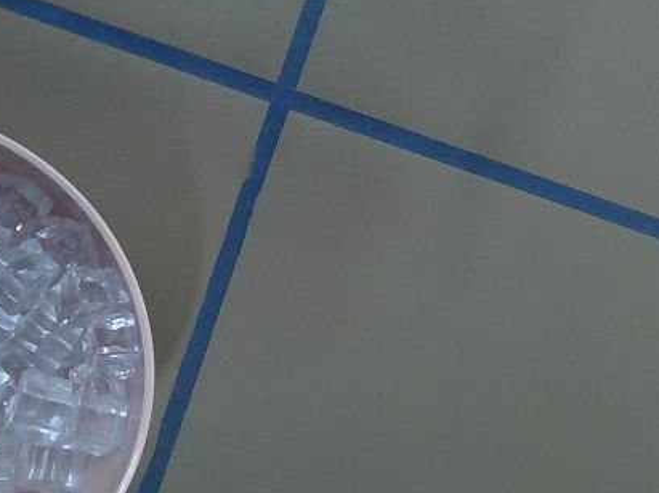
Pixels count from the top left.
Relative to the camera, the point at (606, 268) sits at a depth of 40 cm.
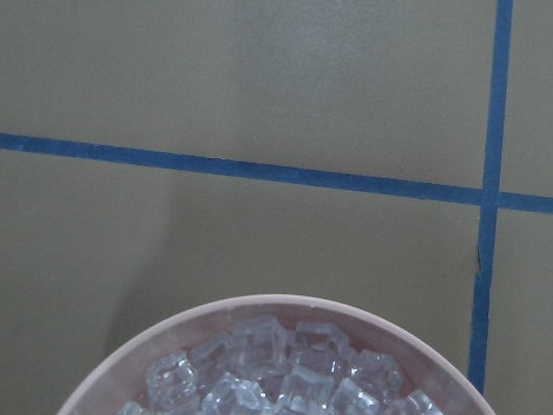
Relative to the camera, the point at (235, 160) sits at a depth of 29 cm.
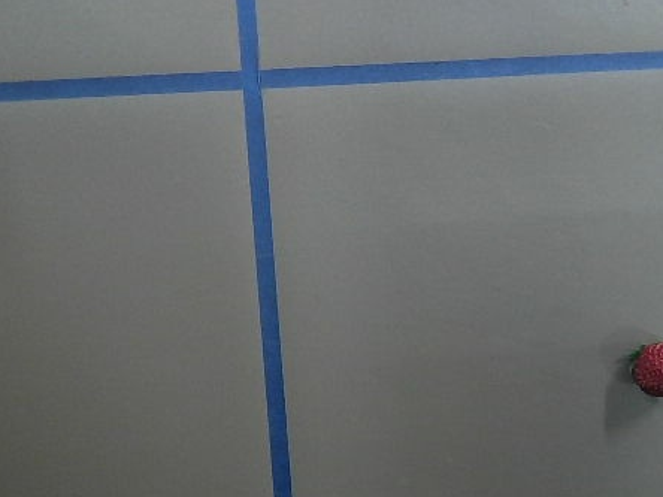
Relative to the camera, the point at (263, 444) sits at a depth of 37 cm.
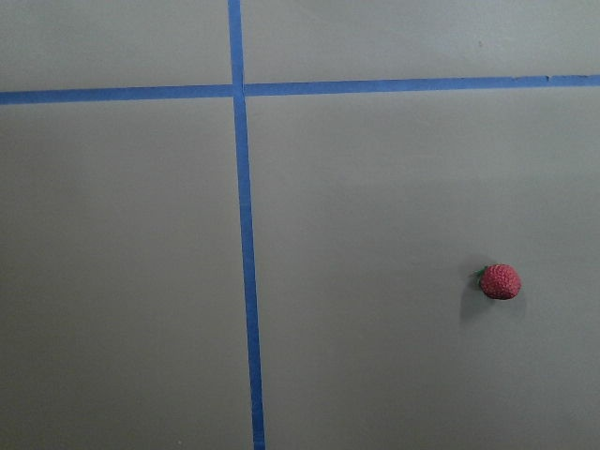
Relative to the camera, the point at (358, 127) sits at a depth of 36 cm.
